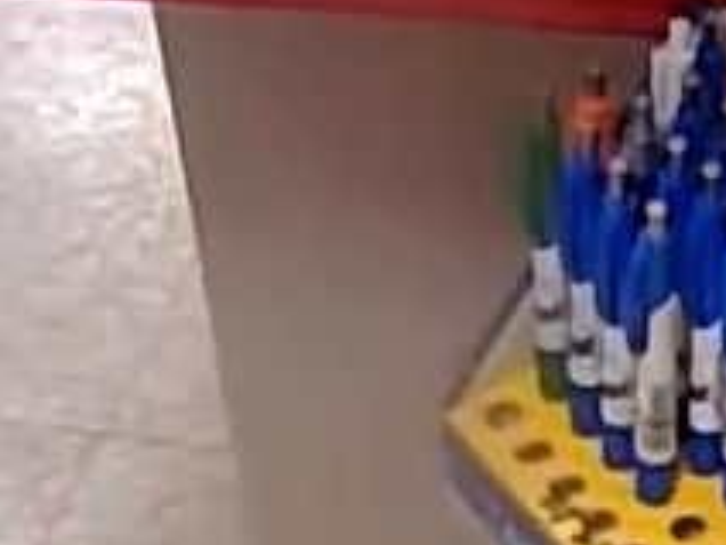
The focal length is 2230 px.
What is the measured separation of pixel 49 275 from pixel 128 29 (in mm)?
232

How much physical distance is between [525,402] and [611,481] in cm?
4.1

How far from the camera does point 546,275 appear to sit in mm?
608

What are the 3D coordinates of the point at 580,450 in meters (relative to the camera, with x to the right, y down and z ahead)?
(0.061, 0.050, 0.621)

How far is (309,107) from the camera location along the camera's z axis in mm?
904

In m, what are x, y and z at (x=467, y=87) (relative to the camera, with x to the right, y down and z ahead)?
(0.041, -0.073, 0.885)

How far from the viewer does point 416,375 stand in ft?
3.185

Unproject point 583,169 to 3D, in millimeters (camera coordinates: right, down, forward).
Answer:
(56, -26, 564)

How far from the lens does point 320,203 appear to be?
931 mm

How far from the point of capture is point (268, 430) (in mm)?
1004

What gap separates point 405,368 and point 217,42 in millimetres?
179

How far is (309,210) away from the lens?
93.1 cm

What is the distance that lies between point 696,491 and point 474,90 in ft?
1.048

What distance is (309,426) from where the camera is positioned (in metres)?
0.993

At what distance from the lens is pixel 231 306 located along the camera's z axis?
923 millimetres

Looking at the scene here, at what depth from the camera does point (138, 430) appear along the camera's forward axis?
1.407 meters

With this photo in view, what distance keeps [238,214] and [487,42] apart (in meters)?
0.126
